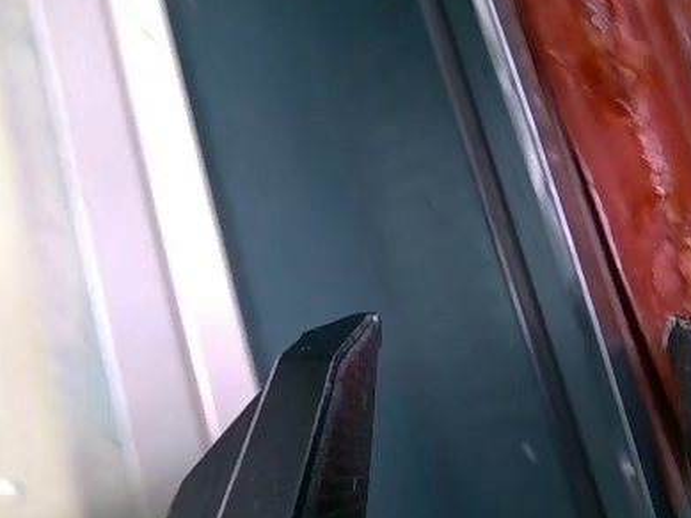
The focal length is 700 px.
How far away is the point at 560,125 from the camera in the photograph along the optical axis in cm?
11.1

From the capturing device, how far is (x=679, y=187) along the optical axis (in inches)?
4.02

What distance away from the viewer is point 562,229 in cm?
10.5

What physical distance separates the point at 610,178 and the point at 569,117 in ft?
0.040

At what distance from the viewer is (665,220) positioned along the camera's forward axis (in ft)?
0.331

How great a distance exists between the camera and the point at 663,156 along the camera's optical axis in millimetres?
104

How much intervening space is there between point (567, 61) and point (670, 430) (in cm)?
6.0

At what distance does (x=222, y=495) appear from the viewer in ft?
0.218

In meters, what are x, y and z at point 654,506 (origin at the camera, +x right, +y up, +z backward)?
(0.045, -0.036, -0.096)

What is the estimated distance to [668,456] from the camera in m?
0.094

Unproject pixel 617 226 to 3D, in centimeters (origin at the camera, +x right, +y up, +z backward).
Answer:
(4.1, 0.5, -10.4)

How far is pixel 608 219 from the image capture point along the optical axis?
0.342 feet

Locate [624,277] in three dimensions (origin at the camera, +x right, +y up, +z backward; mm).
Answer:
(42, -3, -102)

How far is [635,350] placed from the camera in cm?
9.8
